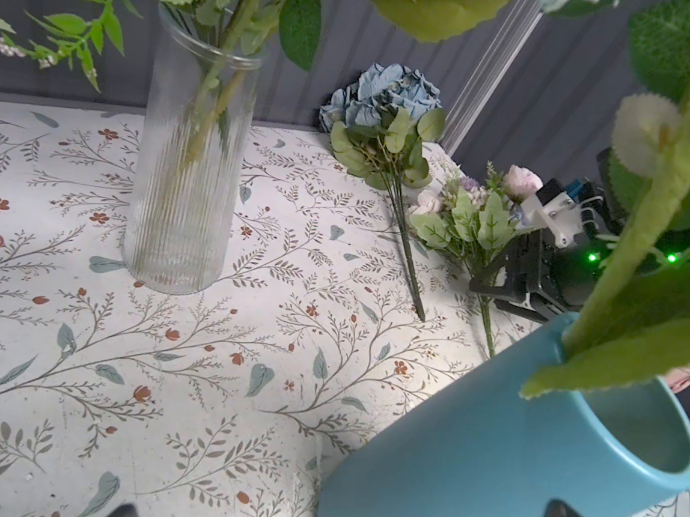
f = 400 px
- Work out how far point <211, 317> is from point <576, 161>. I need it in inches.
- Just about 25.9 in.
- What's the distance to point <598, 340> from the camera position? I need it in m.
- Somewhere near 0.144 m.
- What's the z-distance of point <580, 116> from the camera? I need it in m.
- The camera is 0.703 m from point <580, 116>.
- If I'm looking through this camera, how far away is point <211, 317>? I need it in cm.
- Roughly 35.5 cm from the viewpoint.
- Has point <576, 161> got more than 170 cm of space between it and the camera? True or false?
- False
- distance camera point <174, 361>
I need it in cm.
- It's roughly 31.4 cm from the lens.
